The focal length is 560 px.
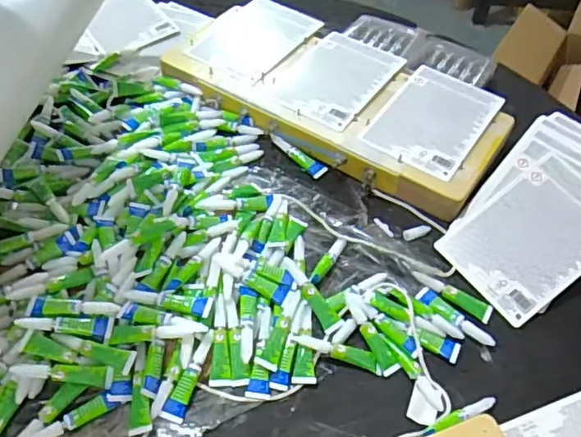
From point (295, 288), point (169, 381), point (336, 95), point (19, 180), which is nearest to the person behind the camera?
point (169, 381)

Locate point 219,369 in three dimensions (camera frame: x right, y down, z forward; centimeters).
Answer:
(-6.2, 13.2, 49.4)

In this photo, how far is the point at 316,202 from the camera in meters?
0.630

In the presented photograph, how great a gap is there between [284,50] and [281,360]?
42.5 centimetres

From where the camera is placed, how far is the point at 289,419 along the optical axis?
1.572 feet

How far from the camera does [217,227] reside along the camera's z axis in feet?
1.893

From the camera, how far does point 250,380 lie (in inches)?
19.30

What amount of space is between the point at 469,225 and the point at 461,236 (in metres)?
0.016

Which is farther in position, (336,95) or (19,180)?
(336,95)

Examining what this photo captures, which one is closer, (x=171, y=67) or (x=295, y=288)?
(x=295, y=288)

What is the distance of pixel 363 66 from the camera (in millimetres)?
719

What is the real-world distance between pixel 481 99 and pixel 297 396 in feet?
1.400

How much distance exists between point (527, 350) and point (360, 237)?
0.628ft

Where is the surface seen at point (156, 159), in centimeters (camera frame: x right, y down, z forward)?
(-15.1, -6.6, 63.3)

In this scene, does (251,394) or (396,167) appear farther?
(396,167)

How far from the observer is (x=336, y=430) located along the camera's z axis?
18.64 inches

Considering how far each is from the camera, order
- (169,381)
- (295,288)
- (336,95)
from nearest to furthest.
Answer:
(169,381)
(295,288)
(336,95)

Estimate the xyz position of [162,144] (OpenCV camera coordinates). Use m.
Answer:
(-0.147, -0.085, 0.644)

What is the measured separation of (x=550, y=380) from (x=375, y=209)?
241 millimetres

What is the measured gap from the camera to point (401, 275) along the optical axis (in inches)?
22.74

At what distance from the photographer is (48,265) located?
542mm

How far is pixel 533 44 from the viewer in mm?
1409

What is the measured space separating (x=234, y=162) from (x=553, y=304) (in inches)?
14.55
